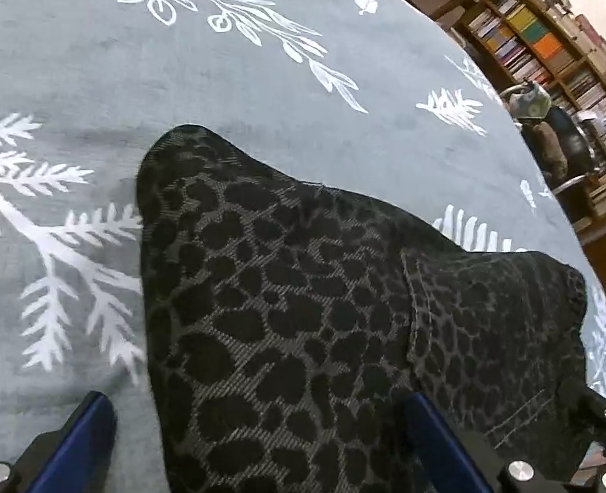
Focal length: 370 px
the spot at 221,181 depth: 11.7 cm
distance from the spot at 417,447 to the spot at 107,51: 24.2 cm
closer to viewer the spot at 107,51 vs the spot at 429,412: the spot at 429,412
